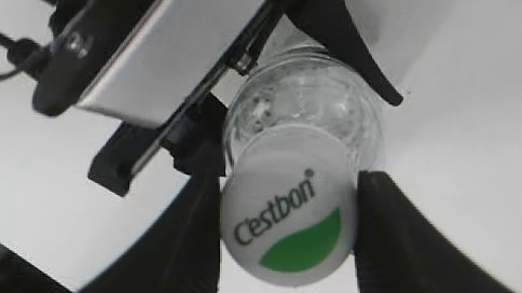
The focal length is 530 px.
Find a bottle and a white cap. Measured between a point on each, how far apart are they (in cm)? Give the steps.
Bottle: at (301, 134), depth: about 12.2 cm
White cap: at (289, 209), depth: about 11.3 cm
Offset in the image plane: about 1.6 cm
Depth offset = 12.2 - 11.3 = 0.9 cm
Straight-line distance = sqrt(offset in the image plane^2 + depth offset^2) = sqrt(1.6^2 + 0.9^2) = 1.8 cm
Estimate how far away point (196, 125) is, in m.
0.219
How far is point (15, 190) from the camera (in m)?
0.329
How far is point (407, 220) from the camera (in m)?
0.094
